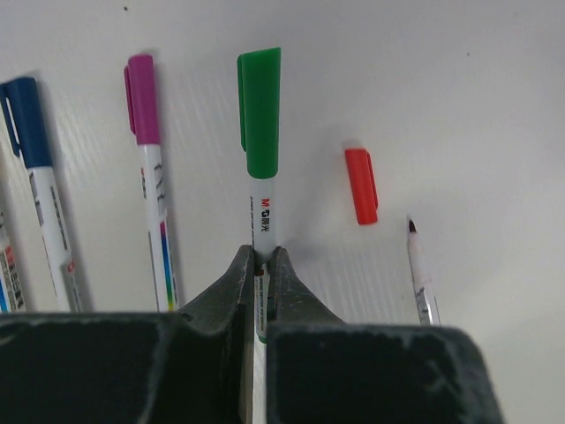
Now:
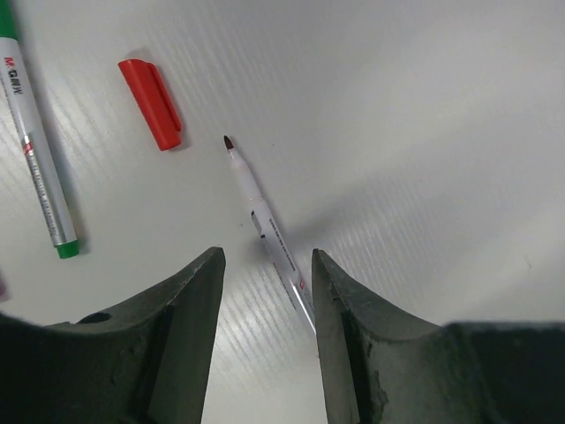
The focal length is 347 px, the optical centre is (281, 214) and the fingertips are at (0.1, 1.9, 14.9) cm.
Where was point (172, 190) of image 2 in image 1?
[358, 259]
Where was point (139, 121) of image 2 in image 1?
[346, 198]
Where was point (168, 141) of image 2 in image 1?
[369, 218]
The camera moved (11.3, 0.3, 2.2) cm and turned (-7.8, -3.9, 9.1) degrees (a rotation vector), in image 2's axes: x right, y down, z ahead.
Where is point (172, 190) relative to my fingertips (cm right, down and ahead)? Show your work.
Match in image 1: (358, 259)
Lens distortion: small
Without the rotation = (358, 259) rotated by (7.8, 3.9, -9.1) degrees = (385, 197)
Shift in x = 385 - 172 = 213 px
Pixels from centre = 385 - 281 = 104 px
Depth = (focal length * move right - pixels from centre * move ahead) / shift = (347 * 11.3 - 104 * 2.2) / 213 = (3921.1 - 228.8) / 213 = 3692.3 / 213 = 17.3 cm
Right of the camera = (x - centre x) * depth / focal length = (172 - 281) * 17.3 / 347 = -5.4 cm
Down from the camera = (y - centre y) * depth / focal length = (190 - 214) * 17.3 / 347 = -1.2 cm
Offset = (right, down, depth) - fingertips = (-5.4, -1.2, 17.3) - (0.1, 1.9, 14.9) = (-5.5, -3.1, 2.4) cm
Would closing now pinch that exact spot? no
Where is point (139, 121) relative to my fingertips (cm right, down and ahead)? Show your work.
Match in image 1: (346, 198)
Lens distortion: small
Without the rotation = (346, 198) rotated by (7.8, 3.9, -9.1) degrees = (365, 137)
Shift in x = 365 - 139 = 226 px
Pixels from centre = 365 - 281 = 84 px
Depth = (focal length * move right - pixels from centre * move ahead) / shift = (347 * 11.3 - 84 * 2.2) / 226 = (3921.1 - 184.8) / 226 = 3736.3 / 226 = 16.5 cm
Right of the camera = (x - centre x) * depth / focal length = (139 - 281) * 16.5 / 347 = -6.8 cm
Down from the camera = (y - centre y) * depth / focal length = (121 - 214) * 16.5 / 347 = -4.4 cm
Offset = (right, down, depth) - fingertips = (-6.8, -4.4, 16.5) - (0.1, 1.9, 14.9) = (-6.9, -6.3, 1.6) cm
Would closing now pinch that exact spot? no
